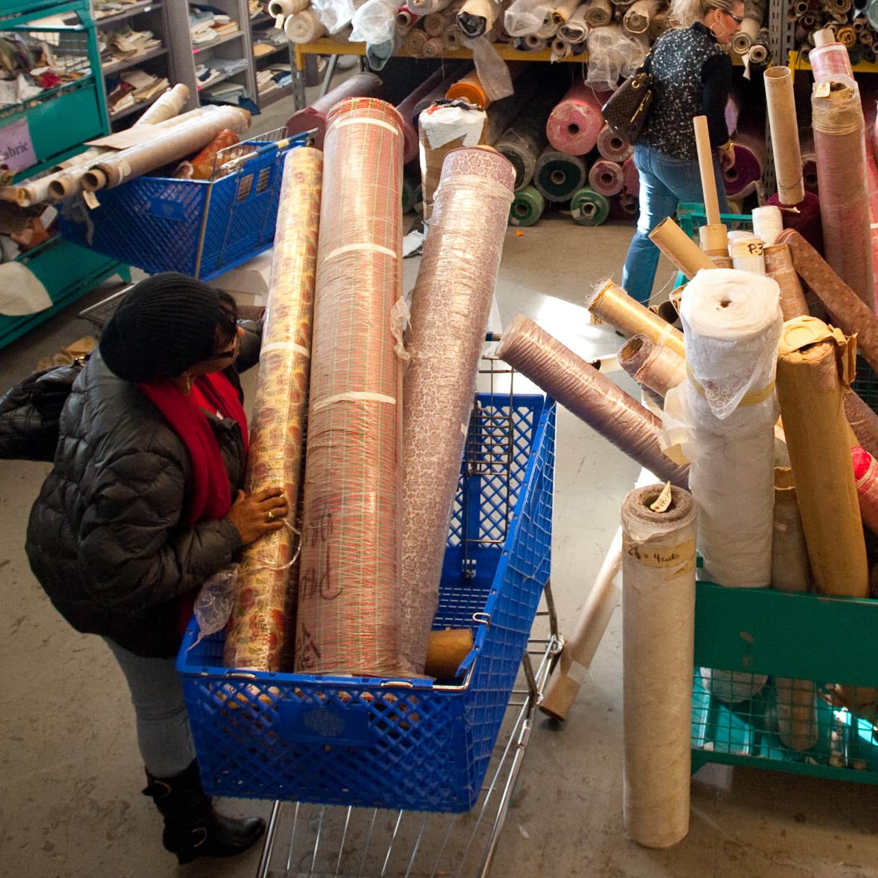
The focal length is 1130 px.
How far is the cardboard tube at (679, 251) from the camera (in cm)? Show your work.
Endpoints: (662, 220), (709, 268)
Real size ≈ 14.2 cm
Size in pixels = √((709 − 662)² + (268 − 220)²) = 67 px
Distance from the camera = focal length × real size / size in pixels = 1130 × 14.2 / 67 = 239.5 cm
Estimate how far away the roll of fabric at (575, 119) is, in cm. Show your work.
Endpoints: (589, 87), (557, 150)
Real size ≈ 33.6 cm
Size in pixels = √((589 − 557)² + (150 − 87)²) = 71 px
Distance from the camera = focal length × real size / size in pixels = 1130 × 33.6 / 71 = 534.8 cm
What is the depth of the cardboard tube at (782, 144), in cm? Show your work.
Endpoints: (776, 65), (792, 206)
Real size ≈ 34.2 cm
Size in pixels = √((792 − 776)² + (206 − 65)²) = 142 px
Distance from the camera = focal length × real size / size in pixels = 1130 × 34.2 / 142 = 272.2 cm
